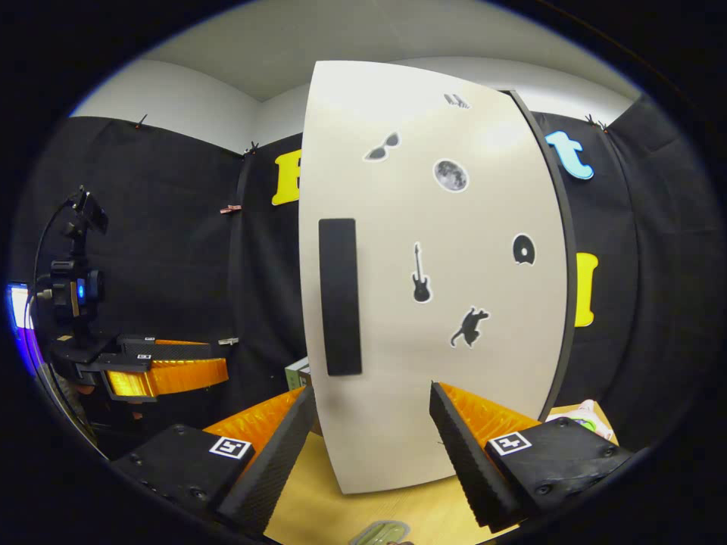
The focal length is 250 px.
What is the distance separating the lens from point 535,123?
0.897 ft

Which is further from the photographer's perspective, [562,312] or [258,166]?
[258,166]

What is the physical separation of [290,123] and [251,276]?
1.017 metres

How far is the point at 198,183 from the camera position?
95.5cm

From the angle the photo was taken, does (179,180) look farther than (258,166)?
No

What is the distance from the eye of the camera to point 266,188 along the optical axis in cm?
109.9

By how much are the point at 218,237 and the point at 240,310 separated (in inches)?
17.41

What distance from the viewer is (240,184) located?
3.784 ft

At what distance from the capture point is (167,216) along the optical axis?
2.838ft

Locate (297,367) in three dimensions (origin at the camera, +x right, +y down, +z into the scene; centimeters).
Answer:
(-19.6, 31.5, 64.7)

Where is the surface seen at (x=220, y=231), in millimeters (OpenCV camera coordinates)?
(-734, -244, 1085)

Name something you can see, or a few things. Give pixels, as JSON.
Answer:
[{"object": "handle", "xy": [340, 297]}, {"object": "cabinet door", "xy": [435, 288]}]

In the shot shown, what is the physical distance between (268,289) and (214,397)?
0.743 meters

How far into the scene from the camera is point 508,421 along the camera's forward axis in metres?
0.078

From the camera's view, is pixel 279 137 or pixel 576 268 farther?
pixel 279 137

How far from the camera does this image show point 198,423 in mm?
816

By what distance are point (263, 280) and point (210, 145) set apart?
927 millimetres

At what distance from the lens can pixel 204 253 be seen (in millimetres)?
1007
